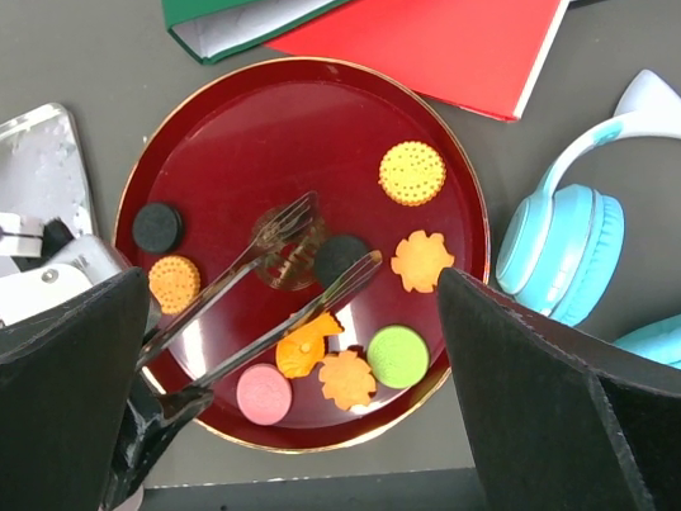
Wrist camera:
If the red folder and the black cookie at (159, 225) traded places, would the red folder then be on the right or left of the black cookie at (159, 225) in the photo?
Left.
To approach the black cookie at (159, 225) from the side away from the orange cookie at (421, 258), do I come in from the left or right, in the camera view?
Left.
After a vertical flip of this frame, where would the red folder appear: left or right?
Right.
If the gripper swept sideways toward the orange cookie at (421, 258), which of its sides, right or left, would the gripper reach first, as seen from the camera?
Left.
